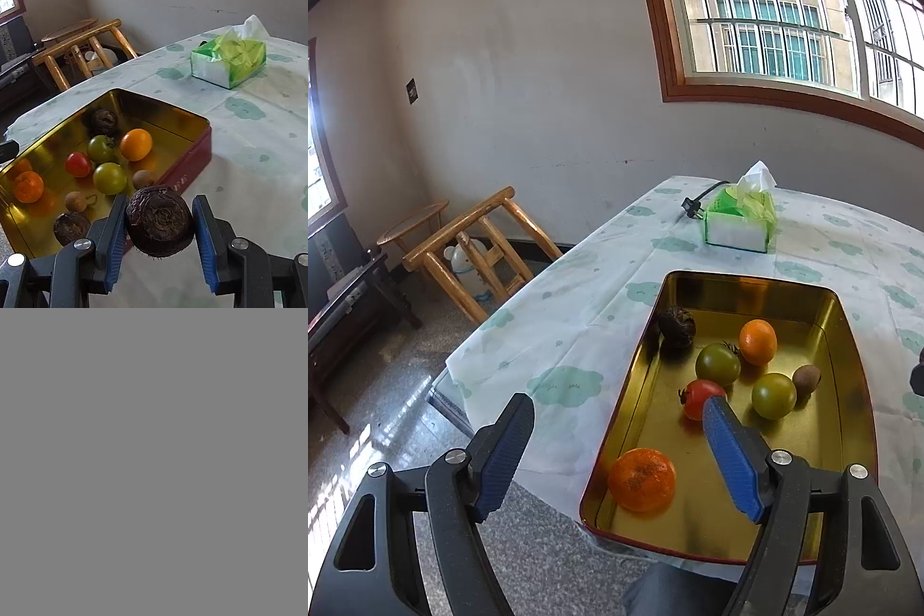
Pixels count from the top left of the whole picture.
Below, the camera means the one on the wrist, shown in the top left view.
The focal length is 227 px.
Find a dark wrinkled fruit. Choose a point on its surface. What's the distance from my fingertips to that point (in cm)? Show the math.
Where the fingertips would meet: pixel (163, 206), depth: about 12.9 cm
Dark wrinkled fruit: pixel (159, 225), depth: about 9.8 cm
Forward = object depth - fingertip depth = 9.8 - 12.9 = -3.1 cm
Right of the fingertips: about -0.2 cm
Down from the fingertips: about 0.0 cm
Distance = sqrt(forward^2 + right^2 + down^2) = sqrt((-3.1)^2 + (-0.2)^2 + 0.0^2) = 3.1 cm
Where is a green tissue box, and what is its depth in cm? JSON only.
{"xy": [230, 61], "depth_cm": 34.6}
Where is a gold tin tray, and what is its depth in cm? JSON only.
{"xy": [162, 109], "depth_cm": 28.6}
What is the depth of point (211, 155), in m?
0.260
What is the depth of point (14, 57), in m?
1.911
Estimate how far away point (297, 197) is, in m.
0.204
